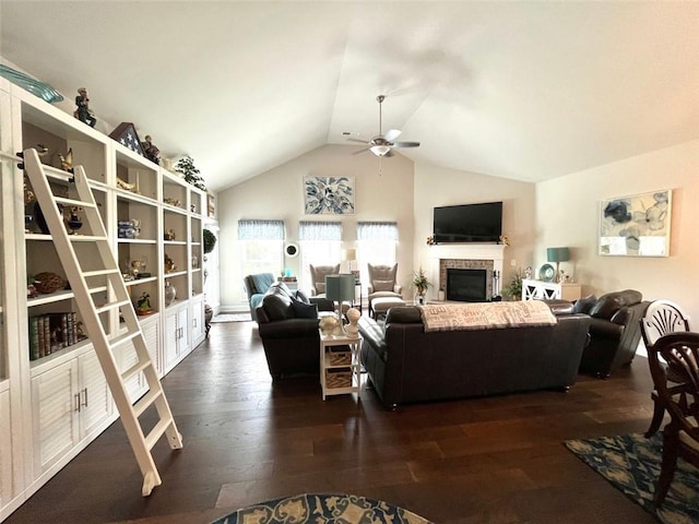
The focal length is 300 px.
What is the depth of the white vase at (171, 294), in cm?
372.3
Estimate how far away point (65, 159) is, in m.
2.162
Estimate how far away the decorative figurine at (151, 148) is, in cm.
318.4
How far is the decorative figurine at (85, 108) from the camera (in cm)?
224.6
